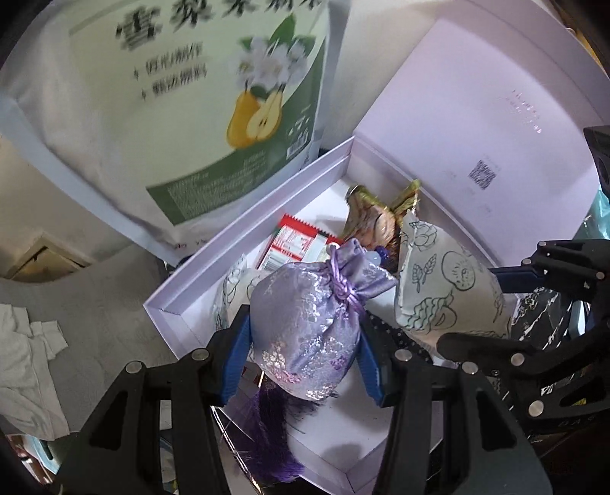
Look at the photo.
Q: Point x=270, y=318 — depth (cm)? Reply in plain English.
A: Point x=270, y=318 is at a depth of 10.0 cm.
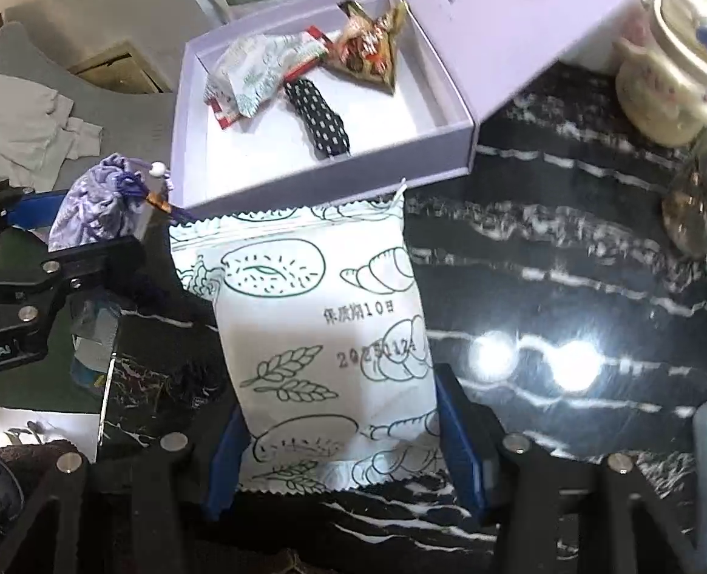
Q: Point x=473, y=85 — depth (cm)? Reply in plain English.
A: Point x=473, y=85 is at a depth of 23.8 cm.
